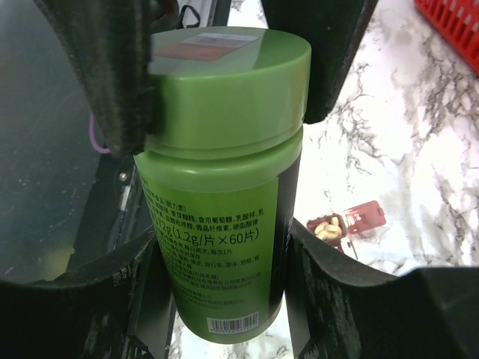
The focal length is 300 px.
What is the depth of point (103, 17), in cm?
4.2
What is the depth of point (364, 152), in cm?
36.8
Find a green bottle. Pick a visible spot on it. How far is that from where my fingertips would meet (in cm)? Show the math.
Where the fingertips would meet: pixel (229, 220), depth ≈ 14.9 cm
Green bottle: pixel (218, 164), depth ≈ 6.7 cm
Forward = object depth - fingertip depth = 6.7 - 14.9 = -8.2 cm
Right of the fingertips ≈ 0.1 cm
Down from the fingertips ≈ -2.3 cm
Total distance = sqrt(forward^2 + right^2 + down^2) = sqrt((-8.2)^2 + 0.1^2 + (-2.3)^2) = 8.5 cm
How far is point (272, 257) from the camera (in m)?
0.10
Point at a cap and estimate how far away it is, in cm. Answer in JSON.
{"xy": [230, 85], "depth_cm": 5.6}
